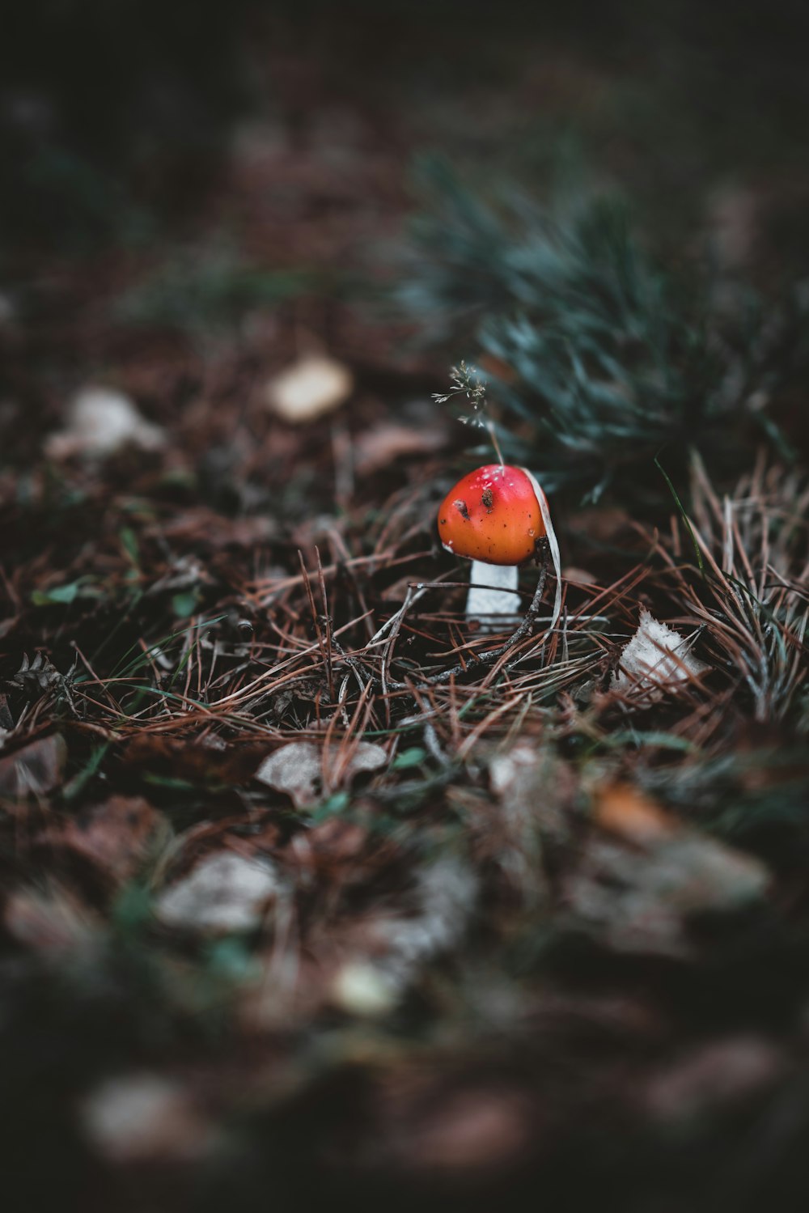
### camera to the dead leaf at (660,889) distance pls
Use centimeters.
The camera is 25.8 cm from the dead leaf at (660,889).

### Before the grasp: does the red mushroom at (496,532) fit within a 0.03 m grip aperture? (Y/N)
N.

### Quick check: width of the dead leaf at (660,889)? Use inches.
It's about 1.5 in across.

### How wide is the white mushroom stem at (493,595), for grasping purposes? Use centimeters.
Somewhere near 2.4 cm.

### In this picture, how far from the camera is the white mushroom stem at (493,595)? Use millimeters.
That's 391 mm.

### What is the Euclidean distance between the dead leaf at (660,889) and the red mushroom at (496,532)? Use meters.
Around 0.157 m.

